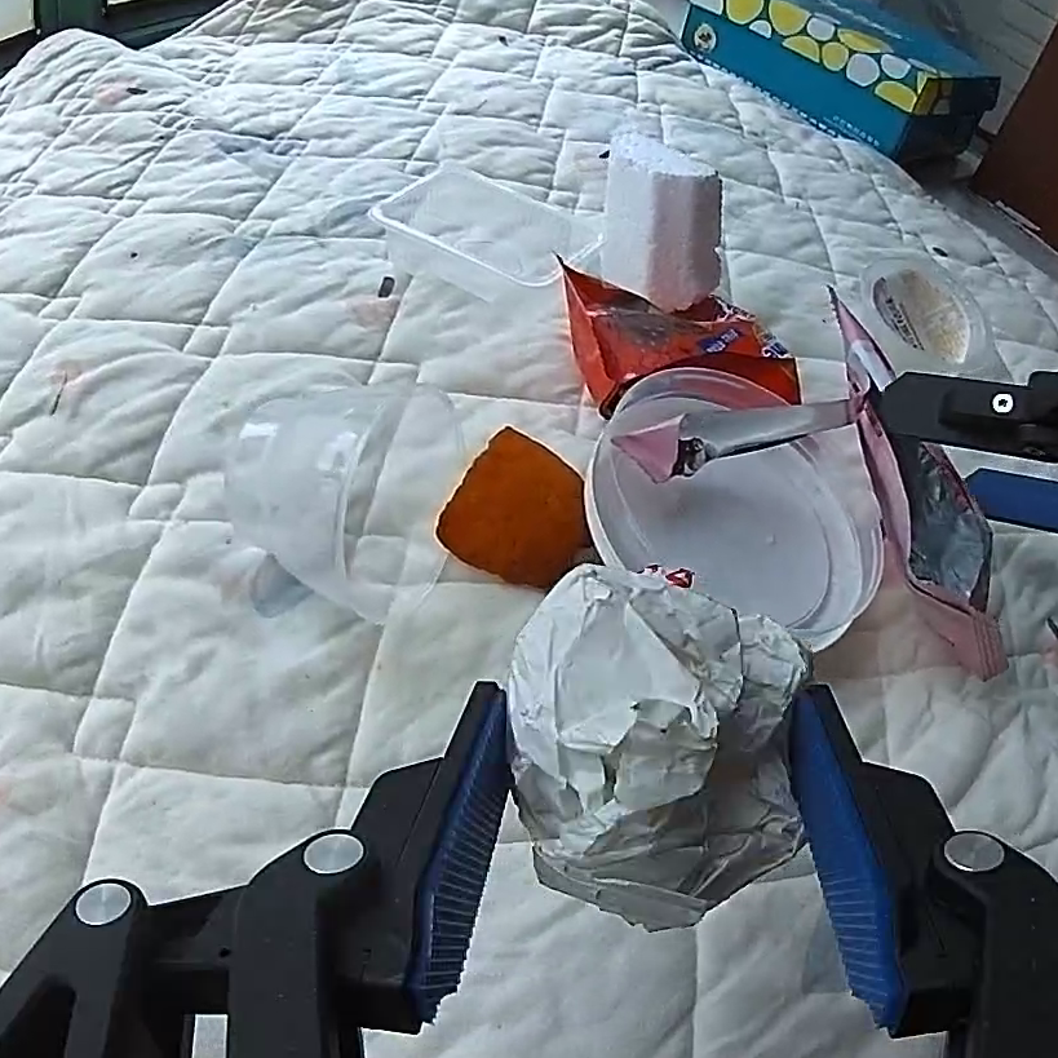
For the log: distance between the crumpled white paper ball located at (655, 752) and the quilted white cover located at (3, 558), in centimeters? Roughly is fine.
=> 22 cm
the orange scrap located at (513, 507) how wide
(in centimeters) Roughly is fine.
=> 4 cm
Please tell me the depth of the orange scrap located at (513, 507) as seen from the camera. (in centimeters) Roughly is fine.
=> 23 cm
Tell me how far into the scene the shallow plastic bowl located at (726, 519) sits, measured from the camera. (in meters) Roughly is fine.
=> 0.26 m
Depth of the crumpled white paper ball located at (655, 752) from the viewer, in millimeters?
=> 102 mm
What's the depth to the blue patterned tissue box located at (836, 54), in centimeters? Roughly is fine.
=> 50 cm
